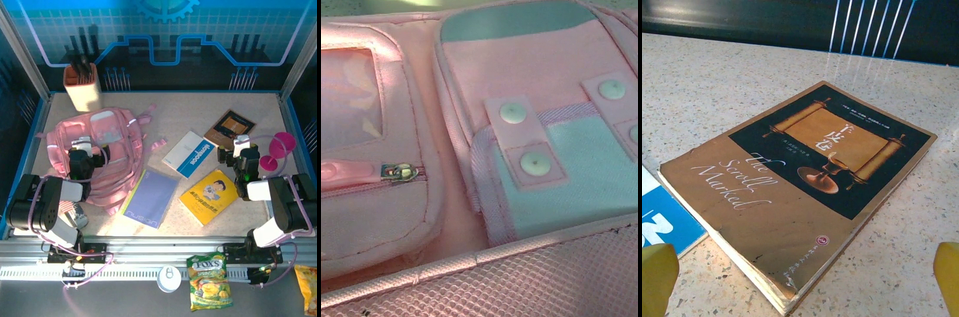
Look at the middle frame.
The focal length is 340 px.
How much more must the gripper move forward for its fingers to be level with the pale blue pouch at (602, 174)? I need it in inches. Just the number. Answer: 2.4
Question for the scene: gripper goes 2 inches ahead in its facing direction — is the student bag at (463, 183) still beyond it? (yes/no) Answer: Yes.
